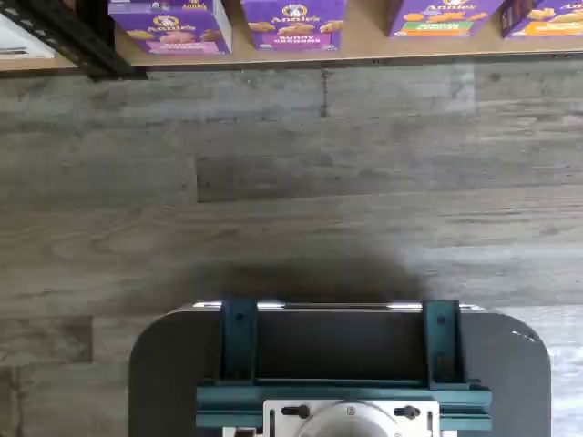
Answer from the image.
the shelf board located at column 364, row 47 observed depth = 0.920 meters
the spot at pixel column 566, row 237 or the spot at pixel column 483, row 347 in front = the spot at pixel column 483, row 347
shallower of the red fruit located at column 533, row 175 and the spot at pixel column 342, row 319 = can't see any red fruit
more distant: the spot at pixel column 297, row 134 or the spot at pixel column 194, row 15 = the spot at pixel column 297, row 134
